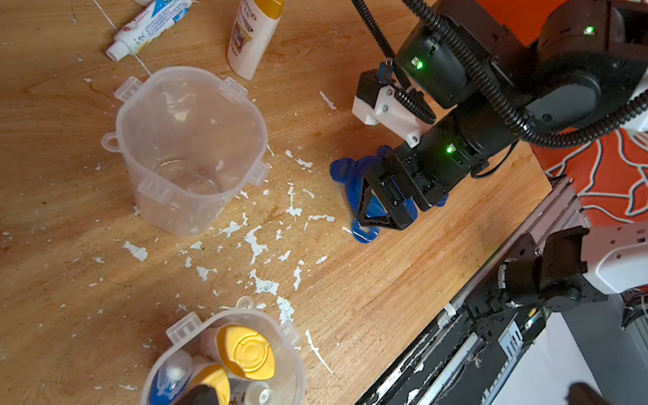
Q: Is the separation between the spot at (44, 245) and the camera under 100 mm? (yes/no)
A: No.
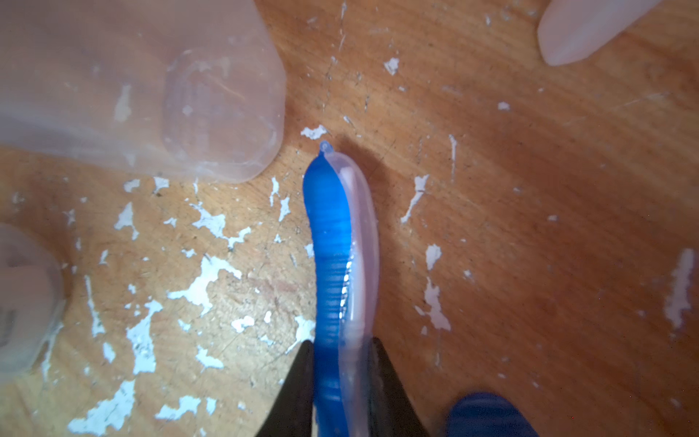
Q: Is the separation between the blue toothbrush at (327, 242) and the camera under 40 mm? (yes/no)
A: No.
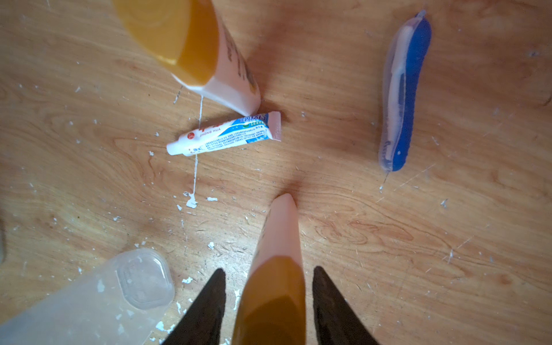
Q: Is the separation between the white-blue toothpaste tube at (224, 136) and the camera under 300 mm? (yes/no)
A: Yes.
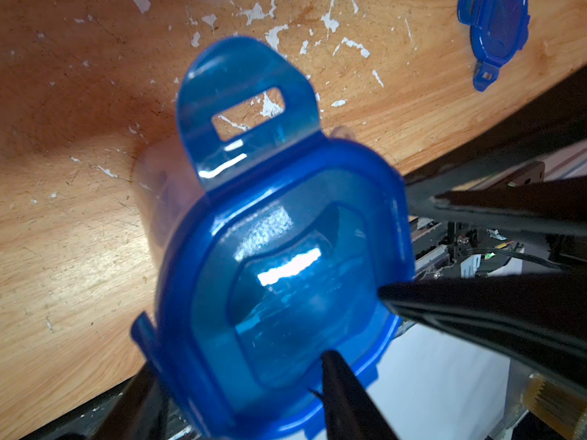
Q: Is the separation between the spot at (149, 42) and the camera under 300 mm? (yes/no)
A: Yes.
